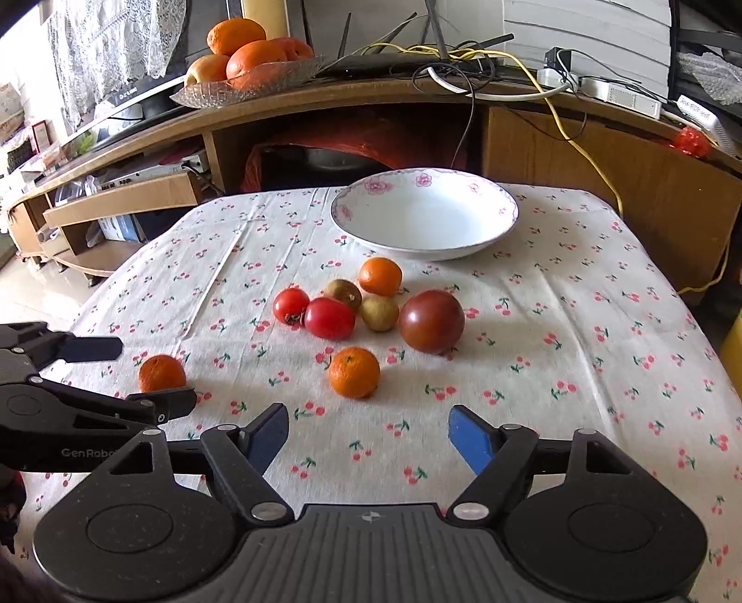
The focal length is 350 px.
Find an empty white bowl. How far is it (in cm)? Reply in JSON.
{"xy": [425, 214], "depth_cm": 35.1}
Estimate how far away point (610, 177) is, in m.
0.34
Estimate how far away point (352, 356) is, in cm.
20.0
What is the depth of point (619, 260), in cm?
27.5
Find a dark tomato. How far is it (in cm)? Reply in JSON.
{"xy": [431, 320], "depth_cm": 20.7}
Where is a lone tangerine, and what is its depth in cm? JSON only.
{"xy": [161, 373], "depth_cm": 19.3}
